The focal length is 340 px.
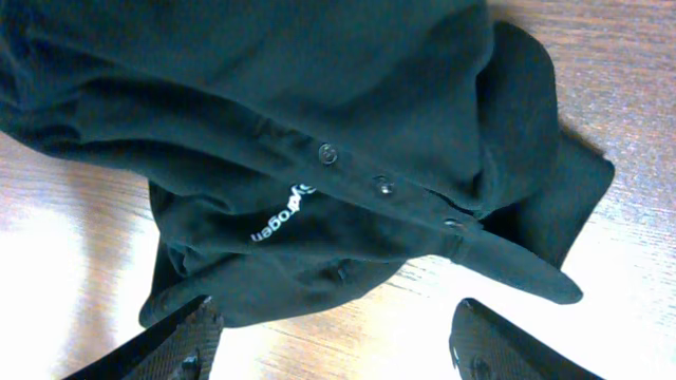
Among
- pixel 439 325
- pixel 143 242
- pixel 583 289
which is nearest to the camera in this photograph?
pixel 583 289

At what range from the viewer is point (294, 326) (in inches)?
11.43

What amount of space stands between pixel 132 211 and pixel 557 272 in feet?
1.095

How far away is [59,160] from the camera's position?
0.313 m

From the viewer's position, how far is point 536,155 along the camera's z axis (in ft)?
0.632

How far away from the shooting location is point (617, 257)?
0.209 metres

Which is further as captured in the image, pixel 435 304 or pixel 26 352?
pixel 26 352

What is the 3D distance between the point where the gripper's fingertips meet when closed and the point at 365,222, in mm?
139

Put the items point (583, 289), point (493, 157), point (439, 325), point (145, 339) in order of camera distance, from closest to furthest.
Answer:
point (145, 339) → point (493, 157) → point (583, 289) → point (439, 325)

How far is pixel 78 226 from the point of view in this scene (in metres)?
0.328

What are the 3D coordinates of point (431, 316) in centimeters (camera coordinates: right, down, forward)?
(7.2, 9.4, 25.3)

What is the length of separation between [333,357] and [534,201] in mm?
199

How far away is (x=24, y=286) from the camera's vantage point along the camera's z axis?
1.234 feet

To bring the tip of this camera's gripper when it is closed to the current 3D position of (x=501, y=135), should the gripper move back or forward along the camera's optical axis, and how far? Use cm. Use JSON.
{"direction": "forward", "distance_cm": 9.4}

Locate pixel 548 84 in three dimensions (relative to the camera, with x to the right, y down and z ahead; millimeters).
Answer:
(118, -58, 188)

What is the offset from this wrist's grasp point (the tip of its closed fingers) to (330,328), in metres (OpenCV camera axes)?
(-0.004, 0.080, 0.186)

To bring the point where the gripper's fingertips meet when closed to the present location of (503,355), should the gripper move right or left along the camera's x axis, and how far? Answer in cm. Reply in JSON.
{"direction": "right", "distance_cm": 3.4}

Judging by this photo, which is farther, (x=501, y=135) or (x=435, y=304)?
(x=435, y=304)

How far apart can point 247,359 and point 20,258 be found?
0.900 ft

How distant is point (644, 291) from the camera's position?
0.688 ft

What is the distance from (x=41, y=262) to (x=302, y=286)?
0.302 m

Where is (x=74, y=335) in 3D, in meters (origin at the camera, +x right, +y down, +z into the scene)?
(-0.288, 0.162, 0.375)

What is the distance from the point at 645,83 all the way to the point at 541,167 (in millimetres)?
67

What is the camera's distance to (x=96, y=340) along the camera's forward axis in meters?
0.367

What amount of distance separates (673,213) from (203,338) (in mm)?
253

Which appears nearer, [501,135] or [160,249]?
[501,135]

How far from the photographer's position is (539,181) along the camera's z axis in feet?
0.649
